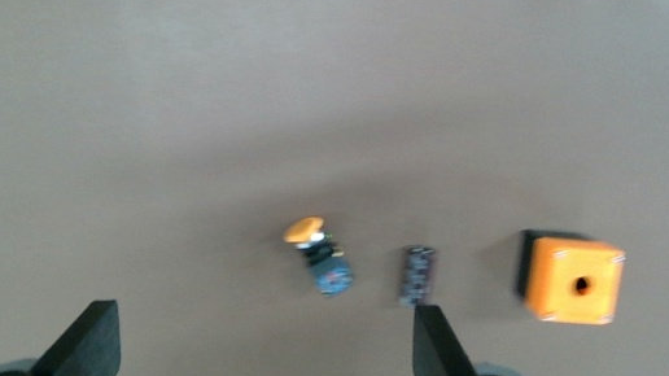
- does the gripper need to shift right to line up with the orange box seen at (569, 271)
Reply YES or NO.
= YES
- How far forward until the jaws are level with the orange box, in inches? Just the number.
= 12.6
